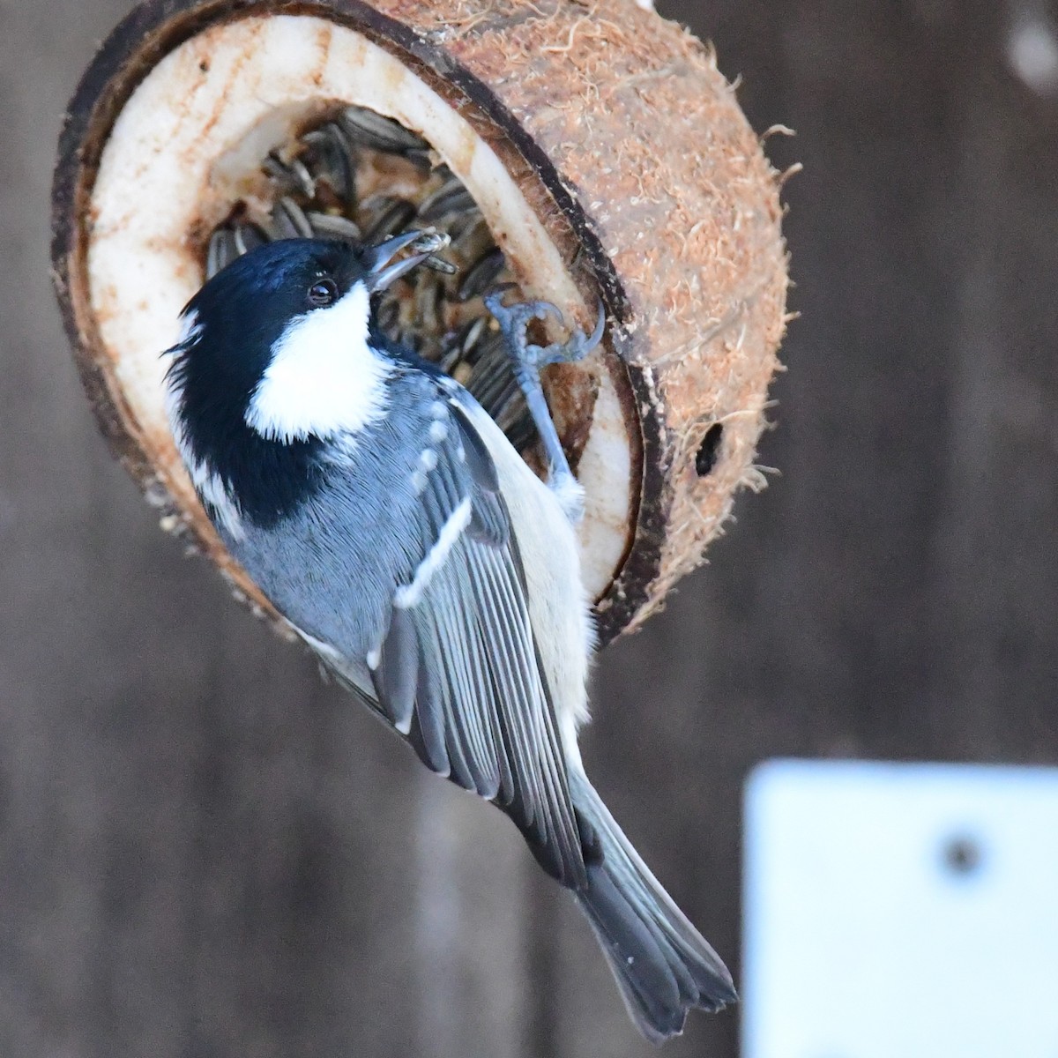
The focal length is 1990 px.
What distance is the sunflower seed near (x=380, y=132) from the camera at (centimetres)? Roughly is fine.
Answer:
Approximately 26 centimetres.
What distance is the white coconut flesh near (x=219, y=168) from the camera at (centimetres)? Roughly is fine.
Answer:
Approximately 26 centimetres.
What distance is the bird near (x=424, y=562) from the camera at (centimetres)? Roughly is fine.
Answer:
Approximately 25 centimetres.
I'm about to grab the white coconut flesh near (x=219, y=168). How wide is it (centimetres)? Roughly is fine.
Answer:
Approximately 7 centimetres.
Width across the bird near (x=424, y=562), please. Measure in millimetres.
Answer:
Approximately 40 millimetres.
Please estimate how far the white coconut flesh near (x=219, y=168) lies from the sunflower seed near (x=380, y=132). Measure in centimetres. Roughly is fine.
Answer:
Approximately 2 centimetres.
